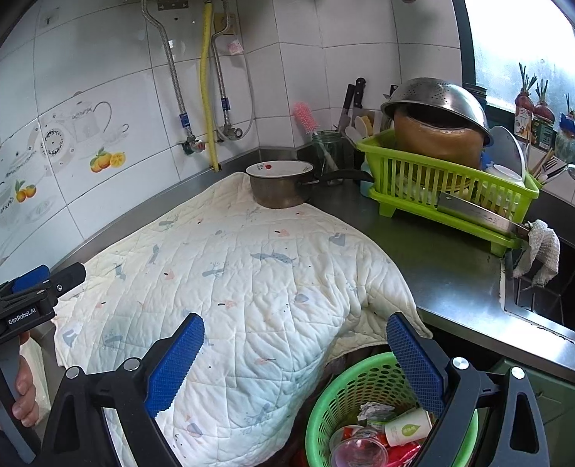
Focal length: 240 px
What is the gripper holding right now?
Nothing, it's empty
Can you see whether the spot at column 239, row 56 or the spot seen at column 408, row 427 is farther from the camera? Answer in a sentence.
Comparing the spot at column 239, row 56 with the spot seen at column 408, row 427, the object at greater depth is the spot at column 239, row 56.
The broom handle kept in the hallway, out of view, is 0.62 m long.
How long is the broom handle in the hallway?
0.62 m
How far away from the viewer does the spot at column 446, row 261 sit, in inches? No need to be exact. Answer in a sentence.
The estimated depth of the spot at column 446, row 261 from the camera is 16 inches.
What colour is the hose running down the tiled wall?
Yellow
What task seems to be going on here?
Possibly tidying up the kitchen
